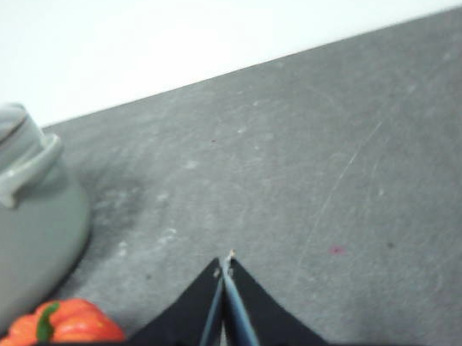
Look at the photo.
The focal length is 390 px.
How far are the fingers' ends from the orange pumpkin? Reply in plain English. Right now, the orange pumpkin is 5.6 in from the gripper tips.
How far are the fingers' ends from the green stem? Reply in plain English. Right now, the green stem is 6.1 in from the gripper tips.
